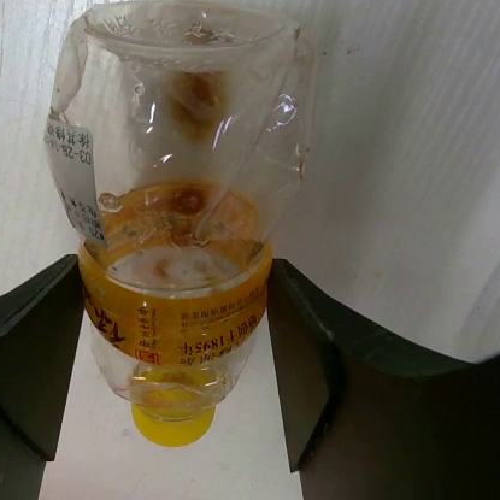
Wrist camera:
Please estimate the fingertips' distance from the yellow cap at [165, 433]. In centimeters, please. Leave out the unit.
5.7
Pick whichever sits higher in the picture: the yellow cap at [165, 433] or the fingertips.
the fingertips
